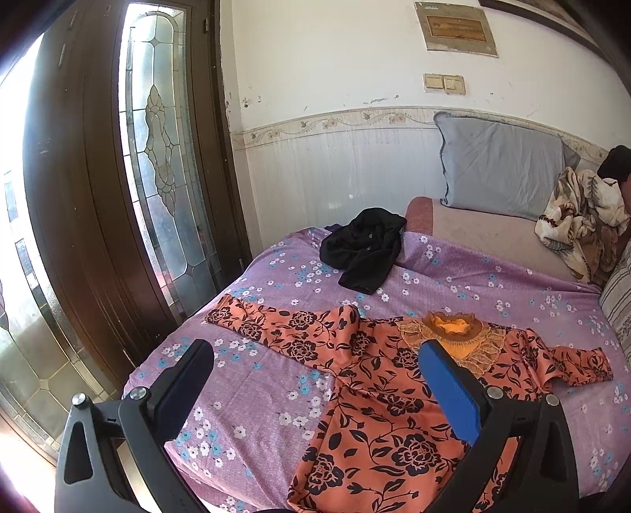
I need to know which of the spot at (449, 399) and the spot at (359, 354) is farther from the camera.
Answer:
The spot at (359, 354).
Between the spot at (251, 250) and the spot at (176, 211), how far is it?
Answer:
532 mm.
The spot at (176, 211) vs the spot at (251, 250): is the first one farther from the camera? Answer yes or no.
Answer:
No.
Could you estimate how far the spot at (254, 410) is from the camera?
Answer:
366 mm.
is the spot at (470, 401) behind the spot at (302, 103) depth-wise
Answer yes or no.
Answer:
No.
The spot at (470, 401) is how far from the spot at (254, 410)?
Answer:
398 mm.
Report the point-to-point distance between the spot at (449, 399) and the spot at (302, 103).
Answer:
1180 mm.
